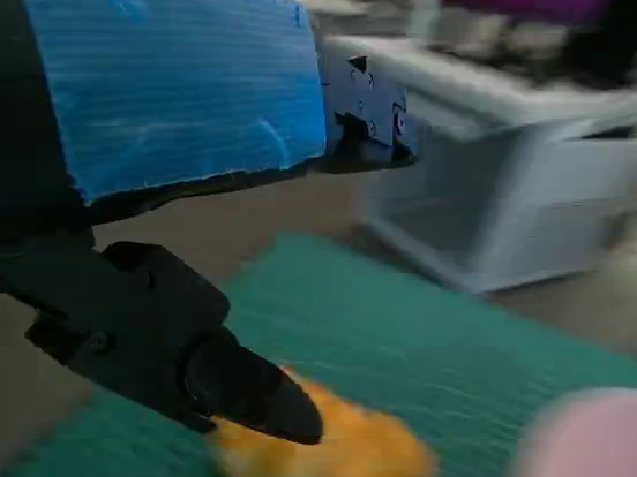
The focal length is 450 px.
Q1. Which is the far one, the point at 111,451 or the blurred orange bread at 332,460?
A1. point at 111,451

Q2. At what distance from the camera does the point at 532,393 appear in inches? Digits only.
A2. 13.4

Q3. Compare the point at 135,455 with the point at 343,287: which one is closer to the camera?
A3. point at 135,455

